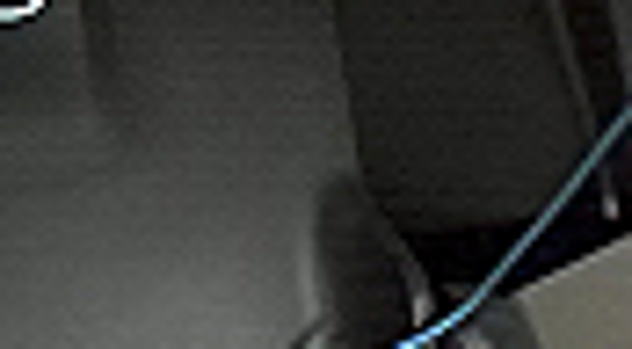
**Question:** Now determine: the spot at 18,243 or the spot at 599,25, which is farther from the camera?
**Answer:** the spot at 599,25

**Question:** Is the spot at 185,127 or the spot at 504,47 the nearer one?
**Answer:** the spot at 185,127

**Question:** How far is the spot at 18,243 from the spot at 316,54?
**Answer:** ~0.182 m

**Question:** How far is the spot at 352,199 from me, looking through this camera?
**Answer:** ~0.357 m

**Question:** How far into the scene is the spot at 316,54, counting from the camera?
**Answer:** ~0.359 m

